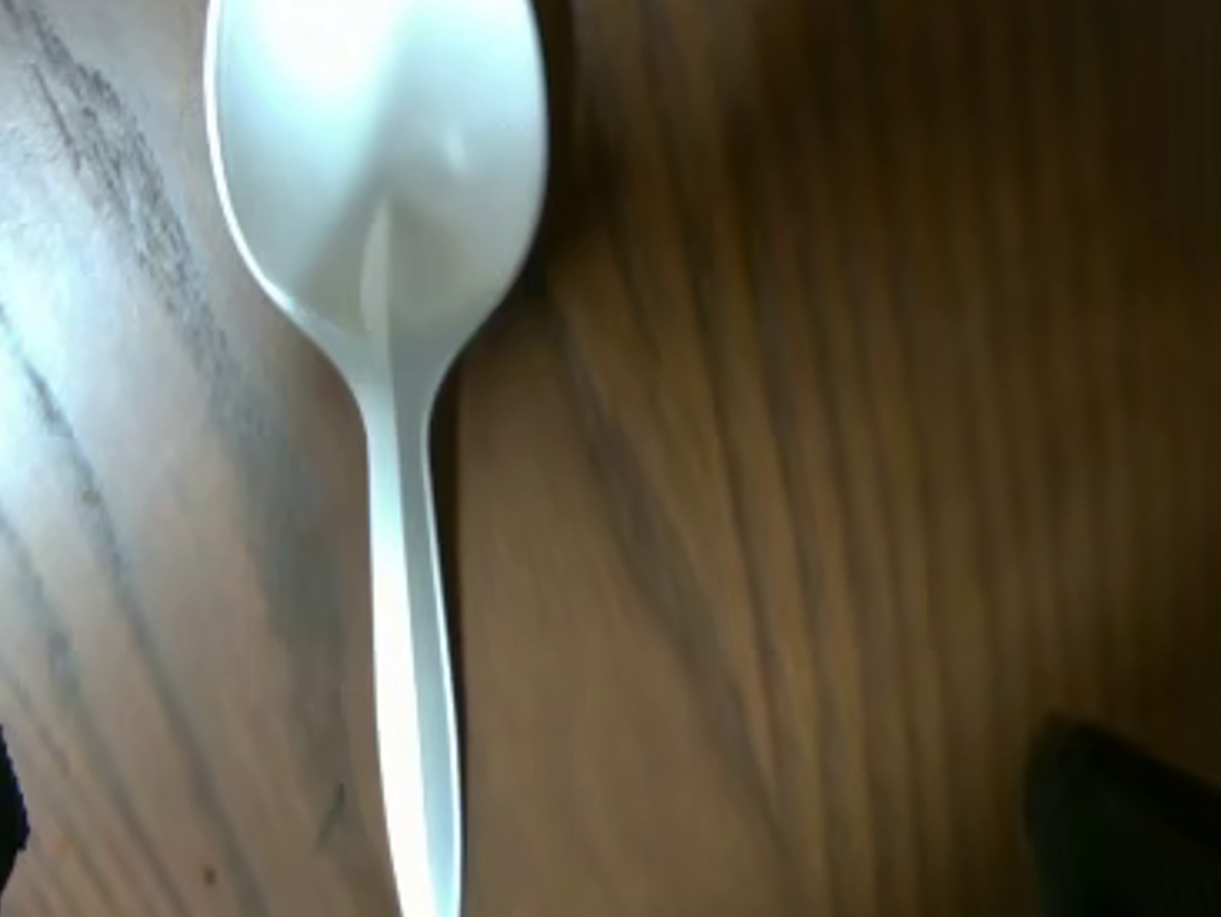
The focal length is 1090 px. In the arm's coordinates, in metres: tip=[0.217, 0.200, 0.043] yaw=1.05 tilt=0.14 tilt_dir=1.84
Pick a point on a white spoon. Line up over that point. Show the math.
White spoon: pixel (371, 28)
Spot straight below the gripper: (462, 486)
Gap right in the picture ≈ -0.011 m
Gap up in the picture ≈ 0.061 m
Picture right, in the arm's axes = (cos(yaw), sin(yaw)) = (cos(1.05), sin(1.05)) = (0.498, 0.867)
Picture up, in the arm's axes = (-sin(yaw), cos(yaw)) = (-0.867, 0.498)
Move = gap right · picture right + gap up · picture up = -0.011 · (0.498, 0.867) + 0.061 · (-0.867, 0.498) = (-0.058, 0.021) m
New position = tip + move = (0.217, 0.200) + (-0.058, 0.021) = (0.159, 0.221) m
Distance to move = √((-0.058)² + 0.021²) = 0.062 m
Lined up before the move (within 0.02 m)? 0.062 ≥ 0.02, so no
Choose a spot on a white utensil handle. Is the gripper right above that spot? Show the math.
White utensil handle: pixel (415, 695)
Spot straight below the gripper: (462, 486)
Gap right in the picture ≈ -0.008 m
Gap up in the picture ≈ -0.034 m
Picture right, in the arm's axes = (cos(yaw), sin(yaw)) = (cos(1.05), sin(1.05)) = (0.498, 0.867)
Picture up, in the arm's axes = (-sin(yaw), cos(yaw)) = (-0.867, 0.498)
Move = gap right · picture right + gap up · picture up = -0.008 · (0.498, 0.867) + (-0.034) · (-0.867, 0.498) = (0.025, -0.024) m
New position = tip + move = (0.217, 0.200) + (0.025, -0.024) = (0.242, 0.176) m
Distance to move = √(0.025² + (-0.024)²) = 0.035 m
Lined up (within 0.02 m)? 0.035 ≥ 0.02, so no
